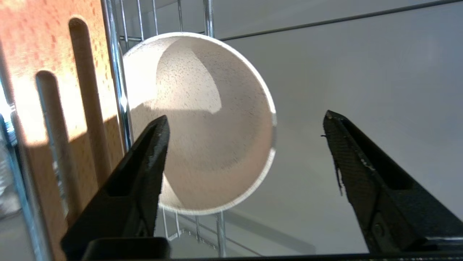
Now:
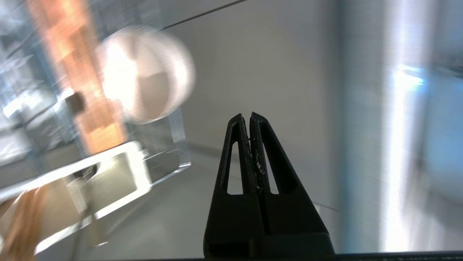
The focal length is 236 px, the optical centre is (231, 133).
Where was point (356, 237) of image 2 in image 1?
out of view
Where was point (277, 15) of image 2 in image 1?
[446, 30]
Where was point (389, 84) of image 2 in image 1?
out of view
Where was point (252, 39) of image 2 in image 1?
[369, 66]
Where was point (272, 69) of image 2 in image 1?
[402, 120]
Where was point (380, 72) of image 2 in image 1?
out of view
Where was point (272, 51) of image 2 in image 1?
[412, 90]
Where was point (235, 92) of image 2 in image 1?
[309, 142]
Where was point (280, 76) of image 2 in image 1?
[419, 133]
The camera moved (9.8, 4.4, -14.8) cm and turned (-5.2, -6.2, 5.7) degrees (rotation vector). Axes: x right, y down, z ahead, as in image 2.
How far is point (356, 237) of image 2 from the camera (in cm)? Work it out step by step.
In image 1: out of view, so can't triangulate
Estimated depth ≈ 31.1 cm
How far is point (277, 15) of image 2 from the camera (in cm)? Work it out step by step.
In image 1: (446, 30)
Lens distortion: small
Without the rotation = (446, 30) rotated by (5.2, 6.2, -5.7) degrees = (497, -37)
Shift in x = 497 - 277 = 220 px
Pixels from centre = 497 - 231 = 266 px
Depth = (focal length * move right - pixels from centre * move ahead) / shift = (236 * 9.8 - 266 * (-14.8)) / 220 = (2312.8 - (-3936.8)) / 220 = 6249.6 / 220 = 28.4 cm
